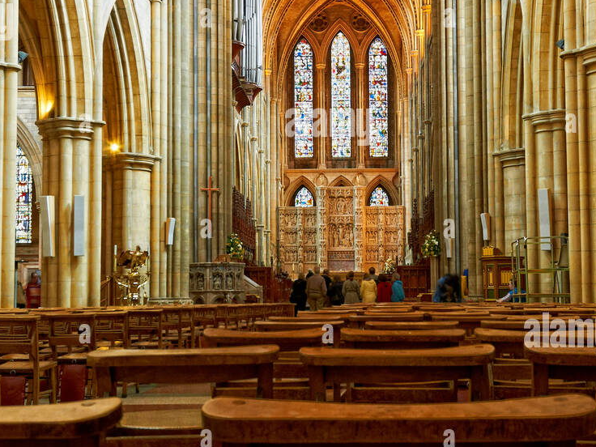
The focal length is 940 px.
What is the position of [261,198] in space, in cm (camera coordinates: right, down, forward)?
(-186, -126, 4757)

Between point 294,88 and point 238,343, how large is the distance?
5367cm

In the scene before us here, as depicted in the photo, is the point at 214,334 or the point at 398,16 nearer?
the point at 214,334

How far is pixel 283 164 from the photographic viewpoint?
5592cm

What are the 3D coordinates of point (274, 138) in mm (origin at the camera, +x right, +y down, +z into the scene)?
(-1319, -4849, 53557)

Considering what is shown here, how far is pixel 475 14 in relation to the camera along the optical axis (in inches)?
919

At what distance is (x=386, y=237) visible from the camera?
52.6 meters

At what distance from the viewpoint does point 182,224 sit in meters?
24.3

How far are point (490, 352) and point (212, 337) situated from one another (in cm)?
133

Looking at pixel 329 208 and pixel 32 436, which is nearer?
pixel 32 436

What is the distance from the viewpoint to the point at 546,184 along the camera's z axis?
1649cm

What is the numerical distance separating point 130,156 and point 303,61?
3652cm

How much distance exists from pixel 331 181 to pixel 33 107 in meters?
27.2

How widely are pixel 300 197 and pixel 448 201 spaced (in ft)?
96.6

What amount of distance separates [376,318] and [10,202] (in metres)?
9.47

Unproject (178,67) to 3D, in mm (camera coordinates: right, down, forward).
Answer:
(-3083, -4024, 24106)

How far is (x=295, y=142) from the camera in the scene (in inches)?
2239

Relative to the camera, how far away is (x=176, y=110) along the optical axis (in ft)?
78.8

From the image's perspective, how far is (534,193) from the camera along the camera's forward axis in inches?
670

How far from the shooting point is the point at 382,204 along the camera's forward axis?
5553 centimetres

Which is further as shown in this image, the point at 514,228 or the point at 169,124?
the point at 169,124

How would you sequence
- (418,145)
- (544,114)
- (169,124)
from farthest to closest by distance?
(418,145) → (169,124) → (544,114)

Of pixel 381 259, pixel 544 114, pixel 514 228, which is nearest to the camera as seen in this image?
pixel 544 114
